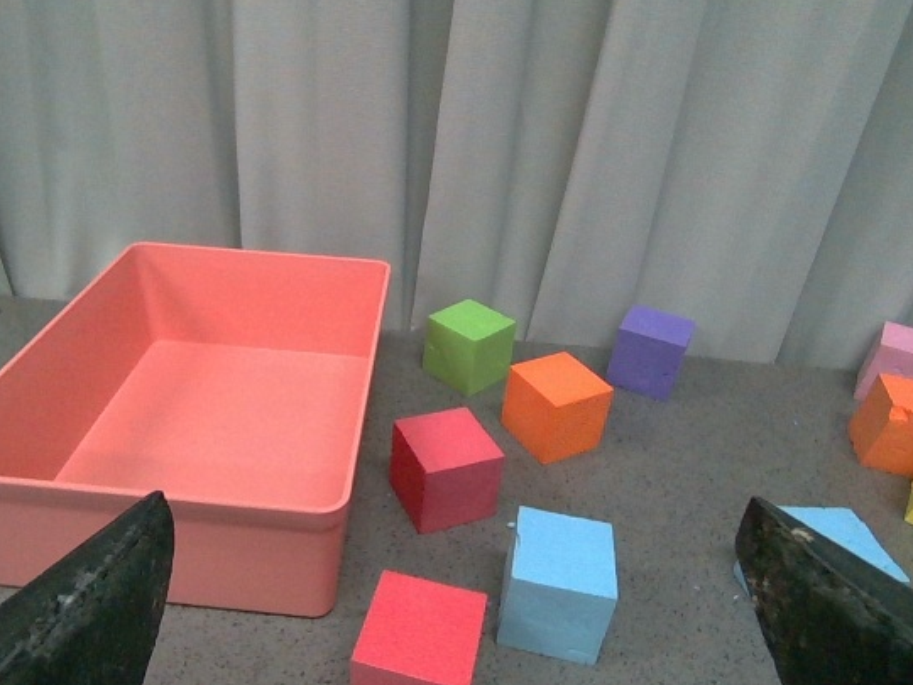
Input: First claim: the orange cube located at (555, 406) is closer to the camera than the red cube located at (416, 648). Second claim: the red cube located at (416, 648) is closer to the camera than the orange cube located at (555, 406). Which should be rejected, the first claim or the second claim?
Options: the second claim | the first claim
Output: the first claim
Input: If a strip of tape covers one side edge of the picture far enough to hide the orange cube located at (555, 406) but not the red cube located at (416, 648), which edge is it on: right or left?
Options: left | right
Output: right
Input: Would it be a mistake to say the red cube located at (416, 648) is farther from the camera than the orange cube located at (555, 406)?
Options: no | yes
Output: yes
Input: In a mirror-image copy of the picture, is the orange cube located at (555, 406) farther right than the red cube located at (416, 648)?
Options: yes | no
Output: no
